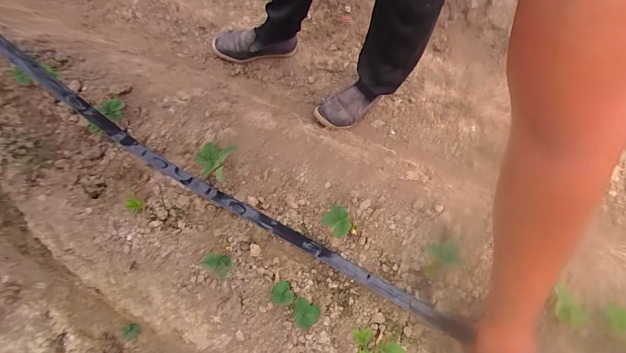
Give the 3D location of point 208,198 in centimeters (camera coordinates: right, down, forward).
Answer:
(-19.9, 4.1, 61.0)

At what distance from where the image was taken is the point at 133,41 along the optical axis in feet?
3.501

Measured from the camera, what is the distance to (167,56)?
3.407ft

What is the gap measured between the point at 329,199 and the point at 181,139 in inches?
12.69

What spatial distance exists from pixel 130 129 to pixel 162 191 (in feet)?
0.514

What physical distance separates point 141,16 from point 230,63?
0.371 meters

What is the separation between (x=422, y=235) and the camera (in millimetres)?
586

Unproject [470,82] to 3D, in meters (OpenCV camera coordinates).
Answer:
(0.550, -0.326, 1.123)

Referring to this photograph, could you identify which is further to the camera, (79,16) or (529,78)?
(79,16)

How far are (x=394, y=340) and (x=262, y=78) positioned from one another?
865 mm

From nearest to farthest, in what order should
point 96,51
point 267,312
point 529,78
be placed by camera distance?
point 529,78, point 267,312, point 96,51

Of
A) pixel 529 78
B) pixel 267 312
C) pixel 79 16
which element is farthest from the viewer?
pixel 79 16

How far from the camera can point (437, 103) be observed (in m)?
1.106

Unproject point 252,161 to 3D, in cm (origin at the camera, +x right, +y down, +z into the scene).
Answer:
(-12.0, -3.0, 63.6)

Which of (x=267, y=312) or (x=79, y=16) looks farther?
(x=79, y=16)

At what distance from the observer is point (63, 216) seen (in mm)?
635

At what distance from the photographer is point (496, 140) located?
1.057 meters

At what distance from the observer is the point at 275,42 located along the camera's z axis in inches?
40.39

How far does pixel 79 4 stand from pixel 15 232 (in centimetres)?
79.0

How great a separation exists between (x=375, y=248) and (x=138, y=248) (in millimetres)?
438

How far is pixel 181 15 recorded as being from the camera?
3.760 ft

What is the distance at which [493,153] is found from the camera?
1.038m

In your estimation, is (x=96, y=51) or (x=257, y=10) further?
(x=257, y=10)
